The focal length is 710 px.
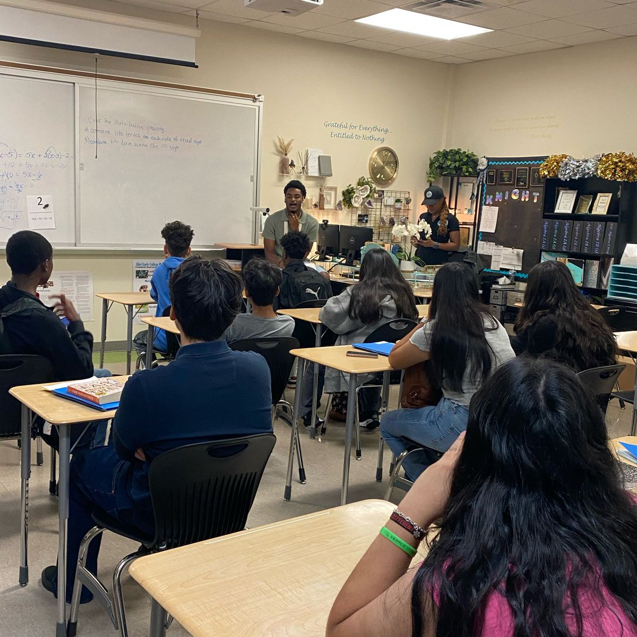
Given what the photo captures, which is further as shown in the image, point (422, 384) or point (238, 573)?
point (422, 384)

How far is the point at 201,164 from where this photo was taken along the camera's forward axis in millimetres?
6773

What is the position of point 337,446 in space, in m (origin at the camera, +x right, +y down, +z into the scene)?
(0.11, 0.77, 4.29)

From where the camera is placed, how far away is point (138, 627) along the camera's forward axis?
91.7 inches

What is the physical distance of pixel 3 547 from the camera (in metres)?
2.82

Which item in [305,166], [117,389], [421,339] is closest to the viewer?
[117,389]

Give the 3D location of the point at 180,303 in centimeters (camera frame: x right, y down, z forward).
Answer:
(-40, -4, 205)

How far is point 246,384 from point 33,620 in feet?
3.79

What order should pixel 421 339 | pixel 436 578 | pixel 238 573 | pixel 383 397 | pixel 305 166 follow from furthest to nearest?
pixel 305 166 > pixel 383 397 > pixel 421 339 > pixel 238 573 > pixel 436 578

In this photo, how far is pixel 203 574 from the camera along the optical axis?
1319mm

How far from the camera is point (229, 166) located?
6930mm

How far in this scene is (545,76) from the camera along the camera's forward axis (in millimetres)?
7414

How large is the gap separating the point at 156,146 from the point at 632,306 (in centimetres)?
450

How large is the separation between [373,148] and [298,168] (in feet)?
3.47

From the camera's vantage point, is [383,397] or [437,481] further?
[383,397]

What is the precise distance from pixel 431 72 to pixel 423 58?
23 cm

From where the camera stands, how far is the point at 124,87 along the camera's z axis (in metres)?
6.23

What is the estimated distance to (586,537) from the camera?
0.89 meters

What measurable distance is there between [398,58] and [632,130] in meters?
2.69

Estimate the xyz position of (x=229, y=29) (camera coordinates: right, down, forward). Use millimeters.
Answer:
(-846, -2750, 6789)

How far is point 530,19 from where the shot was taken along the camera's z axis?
6176mm

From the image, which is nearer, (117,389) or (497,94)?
(117,389)

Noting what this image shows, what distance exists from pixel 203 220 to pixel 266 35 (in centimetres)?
193
